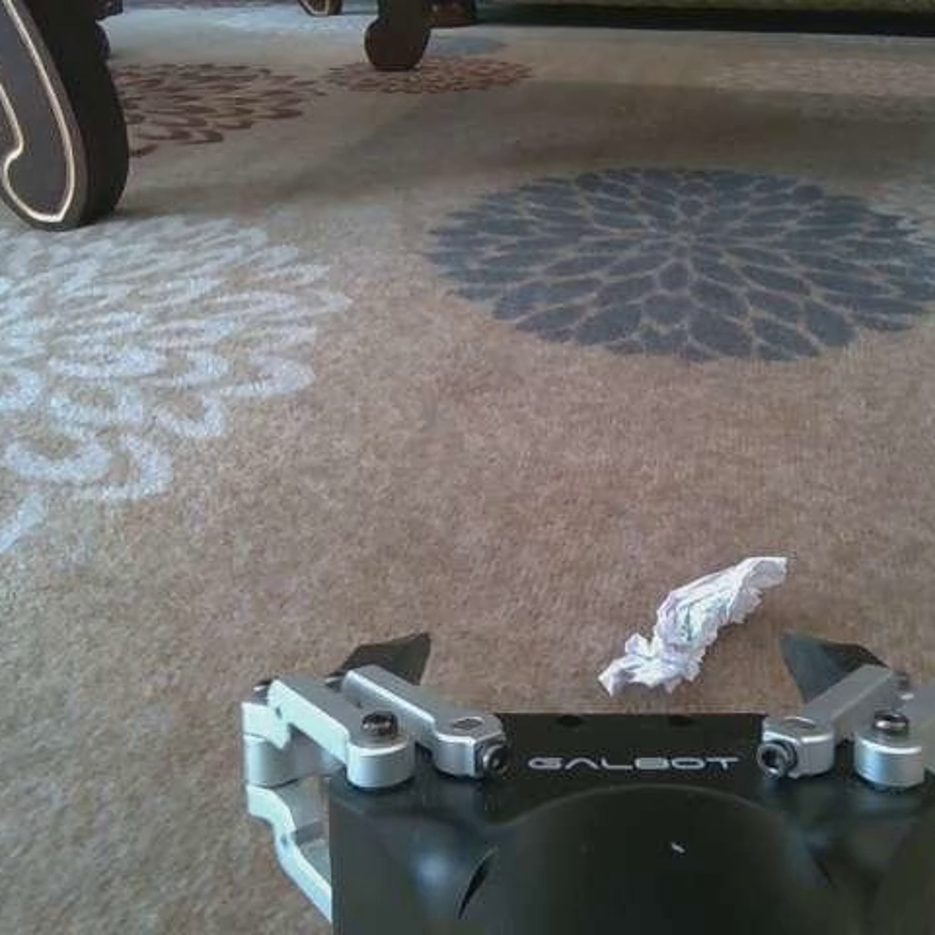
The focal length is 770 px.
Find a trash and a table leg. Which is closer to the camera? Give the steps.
Trash: at (694, 624), depth ≈ 25.1 cm
Table leg: at (53, 117), depth ≈ 54.3 cm
Compare the depths: 25.1 < 54.3
Closer: trash
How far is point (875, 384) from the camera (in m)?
0.399
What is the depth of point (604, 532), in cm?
30.8
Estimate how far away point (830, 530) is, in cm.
30.8
